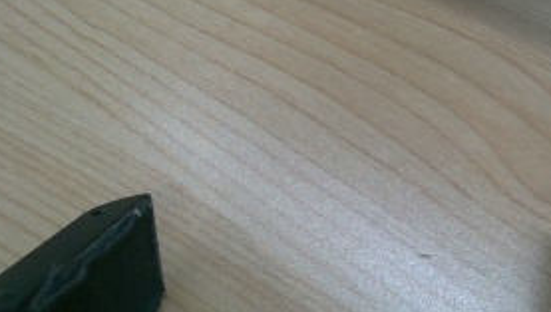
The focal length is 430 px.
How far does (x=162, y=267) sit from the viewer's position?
10.4cm

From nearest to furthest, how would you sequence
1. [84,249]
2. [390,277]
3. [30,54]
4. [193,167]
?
[84,249] → [390,277] → [193,167] → [30,54]

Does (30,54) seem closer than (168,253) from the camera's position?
No

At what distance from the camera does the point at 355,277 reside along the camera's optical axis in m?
0.097

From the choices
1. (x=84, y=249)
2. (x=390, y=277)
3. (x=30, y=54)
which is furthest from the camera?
(x=30, y=54)

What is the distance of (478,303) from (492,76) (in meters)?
0.066

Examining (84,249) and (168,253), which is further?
(168,253)

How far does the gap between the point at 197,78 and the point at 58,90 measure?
0.131 ft

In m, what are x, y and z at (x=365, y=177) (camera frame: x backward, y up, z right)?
(-0.109, -0.006, 0.023)

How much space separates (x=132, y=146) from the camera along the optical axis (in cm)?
12.2

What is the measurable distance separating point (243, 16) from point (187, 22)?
0.017m

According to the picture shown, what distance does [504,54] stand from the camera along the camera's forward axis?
0.404ft

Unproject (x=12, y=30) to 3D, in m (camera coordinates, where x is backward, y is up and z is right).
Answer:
(-0.150, 0.039, -0.081)

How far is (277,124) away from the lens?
120mm

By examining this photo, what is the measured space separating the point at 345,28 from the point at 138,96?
64mm

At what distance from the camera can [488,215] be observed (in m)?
0.100

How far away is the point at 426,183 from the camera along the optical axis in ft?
0.348

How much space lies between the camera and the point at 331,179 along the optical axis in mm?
110

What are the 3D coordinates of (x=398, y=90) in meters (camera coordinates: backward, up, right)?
(-0.121, 0.019, 0.035)

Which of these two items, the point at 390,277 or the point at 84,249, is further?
the point at 390,277

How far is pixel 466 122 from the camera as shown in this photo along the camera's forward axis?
11.3 cm

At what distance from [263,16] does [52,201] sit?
80mm

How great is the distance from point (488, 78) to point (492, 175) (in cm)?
3.2
